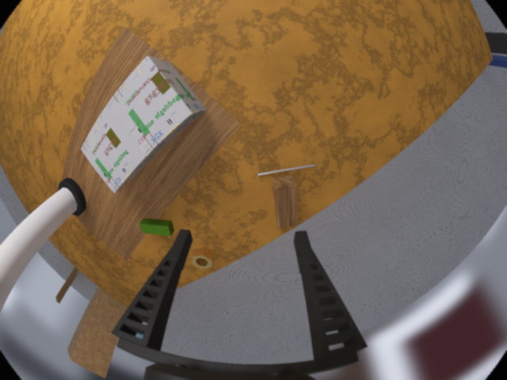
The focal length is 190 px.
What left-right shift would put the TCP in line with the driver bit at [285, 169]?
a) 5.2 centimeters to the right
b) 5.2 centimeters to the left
a
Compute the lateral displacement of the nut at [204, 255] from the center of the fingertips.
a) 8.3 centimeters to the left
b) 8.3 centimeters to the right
a
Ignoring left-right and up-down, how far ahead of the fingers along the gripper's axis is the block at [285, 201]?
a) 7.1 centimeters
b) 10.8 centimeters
b
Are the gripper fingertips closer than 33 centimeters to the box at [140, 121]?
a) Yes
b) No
a
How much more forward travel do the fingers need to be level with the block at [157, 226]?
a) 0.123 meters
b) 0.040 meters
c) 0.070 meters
a
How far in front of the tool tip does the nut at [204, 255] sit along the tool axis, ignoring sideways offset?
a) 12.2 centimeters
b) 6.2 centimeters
a
